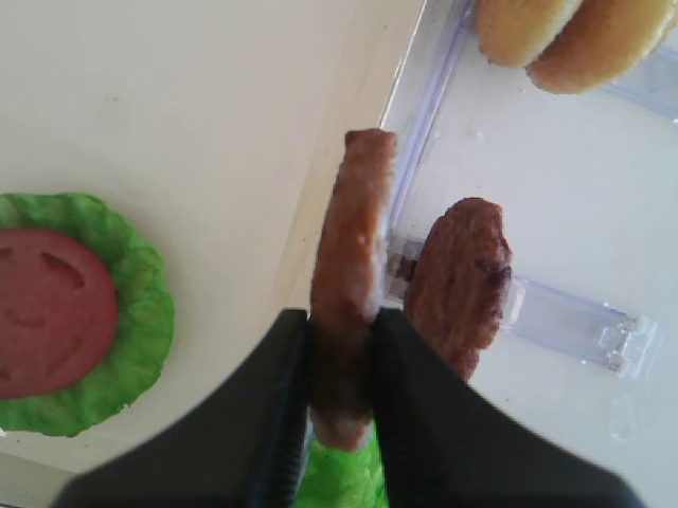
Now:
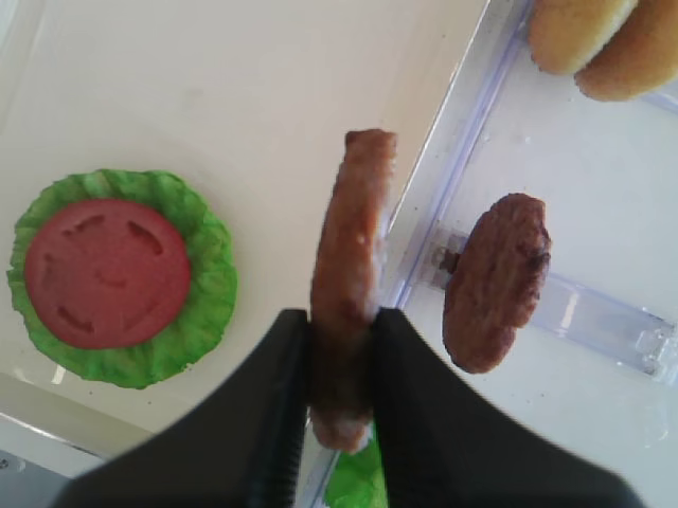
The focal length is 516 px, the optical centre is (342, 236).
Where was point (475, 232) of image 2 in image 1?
[430, 238]
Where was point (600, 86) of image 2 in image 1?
[553, 77]
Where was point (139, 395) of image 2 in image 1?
[72, 441]
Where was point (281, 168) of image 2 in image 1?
[216, 180]
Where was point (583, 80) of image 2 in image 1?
[534, 72]
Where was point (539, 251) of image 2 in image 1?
[500, 265]
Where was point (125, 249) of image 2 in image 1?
[40, 284]
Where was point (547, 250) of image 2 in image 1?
[507, 263]
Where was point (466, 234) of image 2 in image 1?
[422, 240]
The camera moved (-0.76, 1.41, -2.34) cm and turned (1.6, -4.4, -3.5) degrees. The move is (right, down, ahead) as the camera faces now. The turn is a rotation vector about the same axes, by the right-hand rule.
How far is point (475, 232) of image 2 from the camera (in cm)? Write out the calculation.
Match in image 1: (430, 238)
Lens distortion: small
With the camera's turn undone = (430, 238) rotated by (-1.6, 4.4, 3.5) degrees = (471, 259)
Disparity in y = 259 - 232 = 27 px
Pixels from centre = 259 - 236 = 23 px
Depth = (focal length × move down - pixels from centre × move ahead) / disparity = (516 × 1.41 - 23 × (-2.34)) / 27 = (727.56 - (-53.82)) / 27 = 781.38 / 27 = 28.9 cm
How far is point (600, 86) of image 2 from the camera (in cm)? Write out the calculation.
Match in image 1: (553, 77)
Lens distortion: small
With the camera's turn undone = (553, 77) rotated by (-1.6, 4.4, 3.5) degrees = (608, 102)
Disparity in y = 102 - 86 = 16 px
Pixels from centre = 102 - 236 = -134 px
Depth = (focal length × move down - pixels from centre × move ahead) / disparity = (516 × 1.41 - (-134) × (-2.34)) / 16 = (727.56 - 313.56) / 16 = 414 / 16 = 25.9 cm
